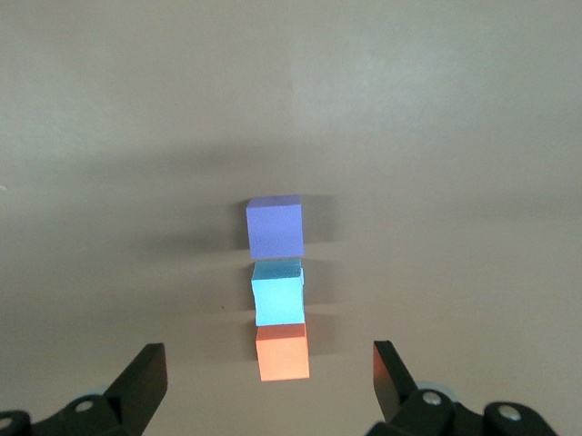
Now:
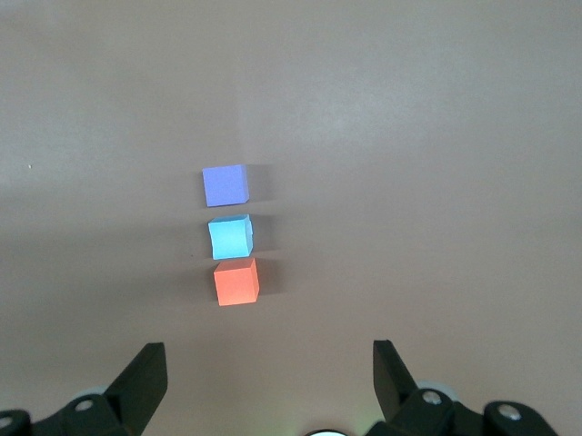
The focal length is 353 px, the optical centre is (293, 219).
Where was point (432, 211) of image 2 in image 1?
[542, 262]
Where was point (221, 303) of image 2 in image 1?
[263, 378]
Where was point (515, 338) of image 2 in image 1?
out of view
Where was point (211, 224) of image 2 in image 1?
[255, 281]
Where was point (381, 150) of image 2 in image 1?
[486, 182]
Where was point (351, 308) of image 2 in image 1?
[421, 373]
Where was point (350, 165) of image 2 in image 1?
[442, 201]
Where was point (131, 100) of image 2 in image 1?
[142, 100]
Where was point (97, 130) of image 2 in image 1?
[95, 141]
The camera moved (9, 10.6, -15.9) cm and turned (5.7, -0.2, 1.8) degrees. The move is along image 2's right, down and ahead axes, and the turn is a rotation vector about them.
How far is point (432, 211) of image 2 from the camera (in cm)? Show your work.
Match in image 1: (542, 262)
Lens distortion: small
With the camera's turn undone = (542, 262) rotated by (-5.7, 0.2, -1.8) degrees = (550, 290)
Shift in x = 550 - 432 = 118 px
Pixels from centre = 550 - 293 = 257 px
Depth = (focal length · move right - pixels from centre · move ahead) / shift = (353 · 9 - 257 · (-15.9)) / 118 = (3177 - (-4086.3)) / 118 = 7263.3 / 118 = 61.6 cm
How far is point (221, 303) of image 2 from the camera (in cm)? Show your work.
Match in image 1: (263, 378)
Lens distortion: small
With the camera's turn undone = (263, 378) rotated by (-5.7, 0.2, -1.8) degrees = (269, 423)
Shift in y = 423 - 303 = 120 px
Pixels from centre = 423 - 219 = 204 px
Depth = (focal length · move down - pixels from centre · move ahead) / shift = (353 · 10.6 - 204 · (-15.9)) / 120 = (3741.8 - (-3243.6)) / 120 = 6985.4 / 120 = 58.2 cm
